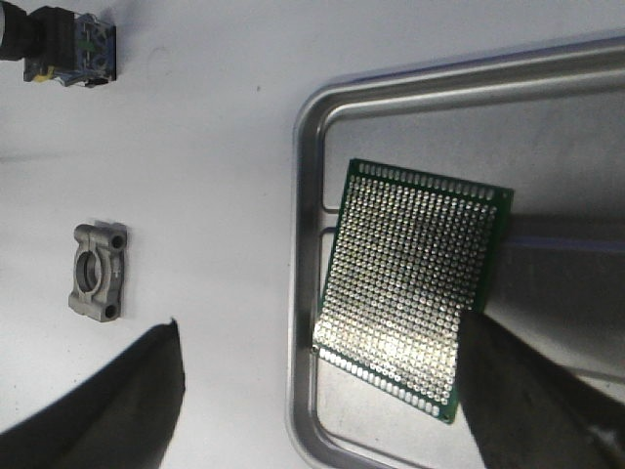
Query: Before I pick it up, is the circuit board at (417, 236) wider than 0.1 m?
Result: No
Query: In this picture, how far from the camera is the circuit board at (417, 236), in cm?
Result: 16.8 cm
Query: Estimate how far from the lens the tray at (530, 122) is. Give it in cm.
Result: 14.8 cm
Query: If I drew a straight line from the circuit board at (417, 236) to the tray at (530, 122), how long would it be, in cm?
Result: 5.0 cm
